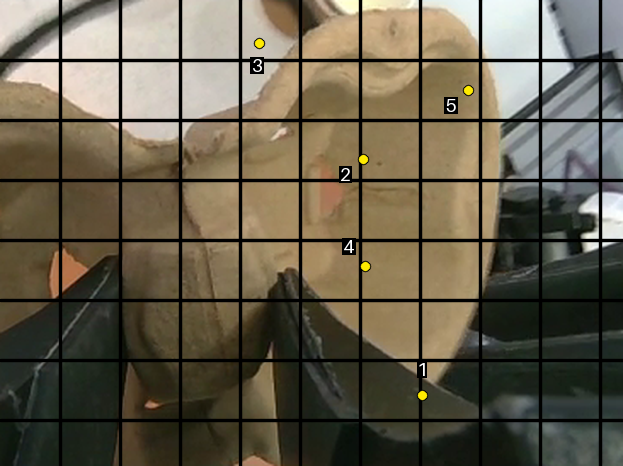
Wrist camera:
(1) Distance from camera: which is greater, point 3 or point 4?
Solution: Farther: point 3
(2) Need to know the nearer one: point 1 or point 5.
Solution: The nearer one is point 1.
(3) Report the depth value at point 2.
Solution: Estimated at 0.199 m.
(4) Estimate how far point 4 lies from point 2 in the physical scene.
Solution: roughly 0.033 m
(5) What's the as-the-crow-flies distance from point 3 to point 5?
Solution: 0.367 m or so.
